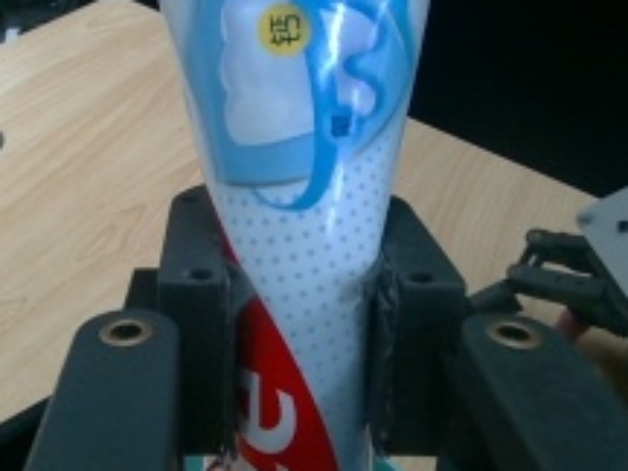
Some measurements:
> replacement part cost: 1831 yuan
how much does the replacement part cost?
the replacement part costs 1831 yuan.
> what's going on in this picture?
a dark gripper is holding a shiny blue, white and red tube above a light wood-look surface.
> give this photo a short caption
gripper holding a colorful tube
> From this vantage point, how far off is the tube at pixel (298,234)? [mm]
78 millimetres, roughly.
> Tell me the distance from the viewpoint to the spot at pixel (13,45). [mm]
Depth: 497 millimetres.
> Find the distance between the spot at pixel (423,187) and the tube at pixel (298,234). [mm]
395 millimetres
